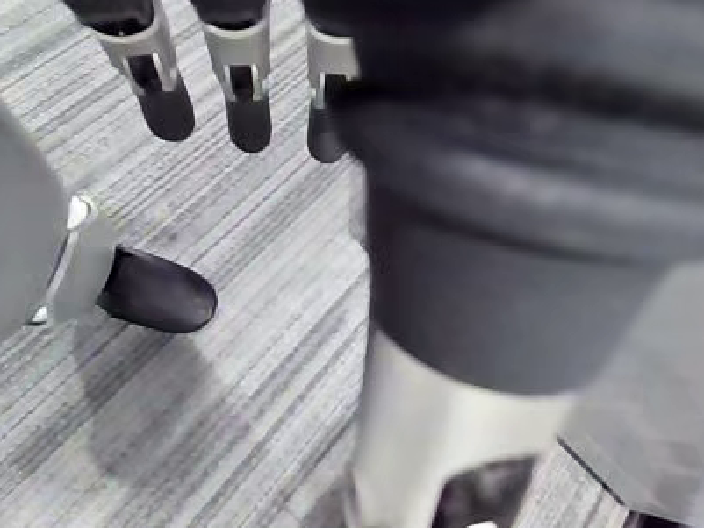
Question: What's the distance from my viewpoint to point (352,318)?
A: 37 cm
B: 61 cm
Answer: B

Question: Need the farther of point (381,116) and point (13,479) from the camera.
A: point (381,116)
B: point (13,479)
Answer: B

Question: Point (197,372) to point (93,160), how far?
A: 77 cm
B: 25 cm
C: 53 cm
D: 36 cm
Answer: B

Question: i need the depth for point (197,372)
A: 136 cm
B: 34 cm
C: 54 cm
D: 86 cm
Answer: C

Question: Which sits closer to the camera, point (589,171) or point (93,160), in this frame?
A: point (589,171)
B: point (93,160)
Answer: A

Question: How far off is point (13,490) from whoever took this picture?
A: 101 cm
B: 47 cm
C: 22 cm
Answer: B

